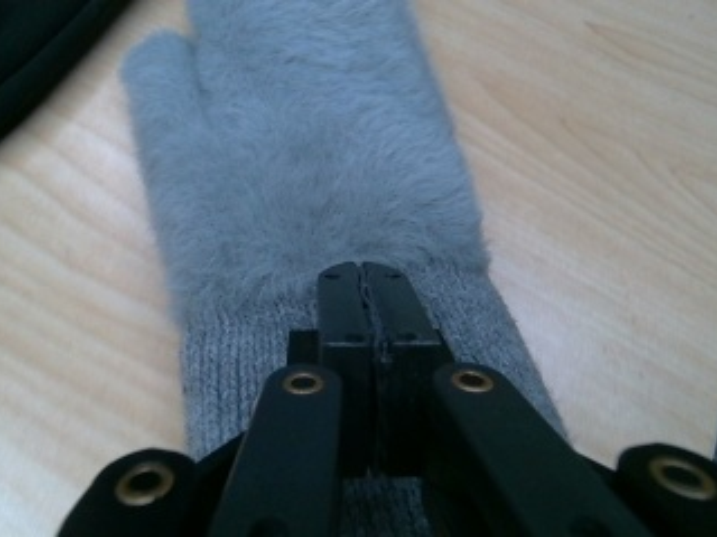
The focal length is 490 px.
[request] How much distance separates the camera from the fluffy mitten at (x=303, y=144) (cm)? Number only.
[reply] 15.6
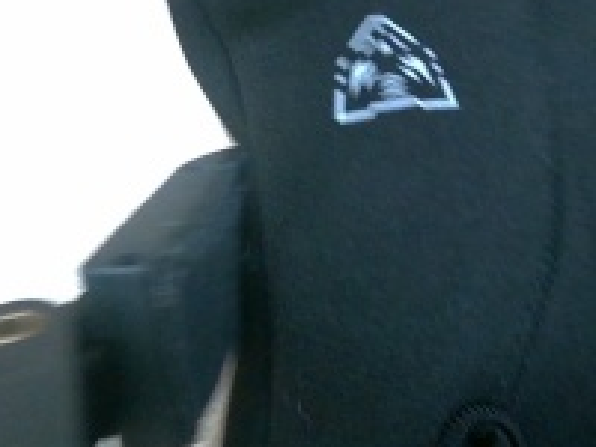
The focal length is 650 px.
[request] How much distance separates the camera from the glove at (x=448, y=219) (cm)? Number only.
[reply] 10.1
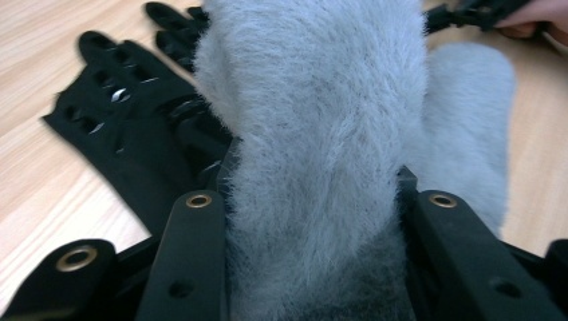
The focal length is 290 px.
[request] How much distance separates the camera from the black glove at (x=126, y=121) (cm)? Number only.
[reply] 20.9
